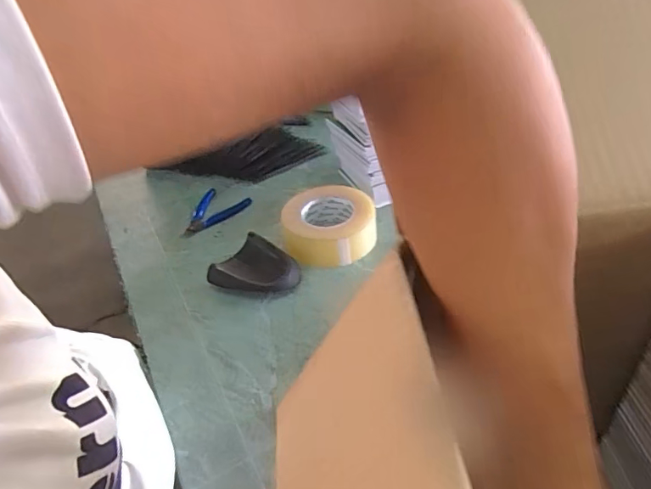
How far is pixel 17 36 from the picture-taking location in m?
0.099

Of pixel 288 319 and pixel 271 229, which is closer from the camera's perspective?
pixel 288 319

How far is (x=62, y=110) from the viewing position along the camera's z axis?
0.110 meters

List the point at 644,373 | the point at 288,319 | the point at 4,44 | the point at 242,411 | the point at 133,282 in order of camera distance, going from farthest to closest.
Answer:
1. the point at 133,282
2. the point at 288,319
3. the point at 242,411
4. the point at 644,373
5. the point at 4,44

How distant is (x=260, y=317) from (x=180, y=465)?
19.1 cm

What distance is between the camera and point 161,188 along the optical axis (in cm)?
89.9

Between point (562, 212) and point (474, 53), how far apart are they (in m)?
0.062

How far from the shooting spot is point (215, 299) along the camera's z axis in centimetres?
63.8

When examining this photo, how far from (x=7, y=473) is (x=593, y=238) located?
28.2 centimetres

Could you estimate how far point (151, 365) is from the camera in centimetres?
56.8

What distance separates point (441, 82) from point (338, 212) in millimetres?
567

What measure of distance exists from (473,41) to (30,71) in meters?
0.127

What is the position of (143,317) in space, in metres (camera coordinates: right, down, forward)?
(-0.240, 0.095, 0.632)

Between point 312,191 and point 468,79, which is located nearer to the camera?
point 468,79

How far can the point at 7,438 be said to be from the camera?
0.179 metres

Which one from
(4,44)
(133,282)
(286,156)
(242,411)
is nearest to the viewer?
(4,44)

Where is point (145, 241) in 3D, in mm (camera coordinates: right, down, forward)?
(-287, -6, 762)

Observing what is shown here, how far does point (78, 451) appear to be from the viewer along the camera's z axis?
21.5 cm

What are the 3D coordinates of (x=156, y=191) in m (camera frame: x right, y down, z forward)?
(-0.318, -0.101, 0.894)

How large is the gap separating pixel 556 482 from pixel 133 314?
0.567m

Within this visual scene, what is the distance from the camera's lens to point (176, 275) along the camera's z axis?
689 mm

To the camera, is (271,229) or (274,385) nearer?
(274,385)

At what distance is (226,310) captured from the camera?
0.621m
